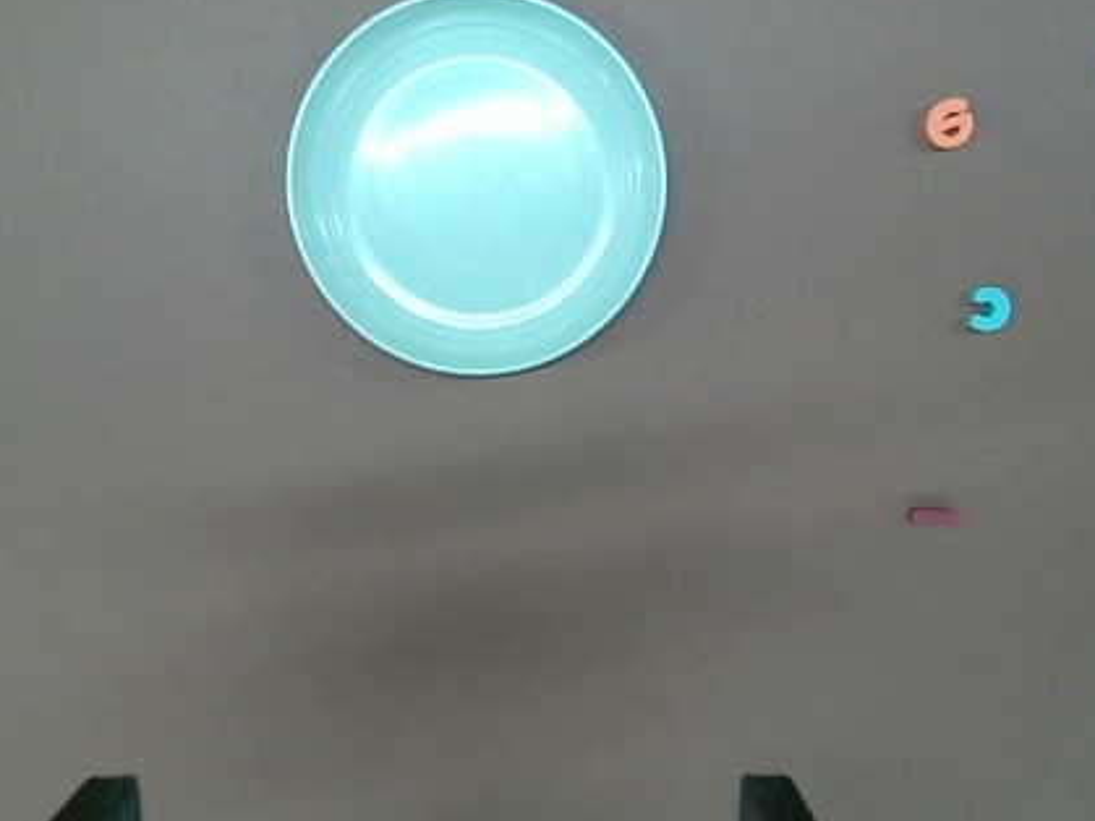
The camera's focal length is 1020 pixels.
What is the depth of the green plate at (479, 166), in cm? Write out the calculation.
True size ≈ 19.7 cm
Edges: (288, 181), (665, 181)
Size in pixels = 665 − 288 = 377 px
Distance from the camera = focal length × true size ÷ size in pixels = 1020 × 19.7 ÷ 377 = 53.3 cm
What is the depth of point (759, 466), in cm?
58.0
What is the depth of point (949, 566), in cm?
59.2
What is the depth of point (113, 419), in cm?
56.7
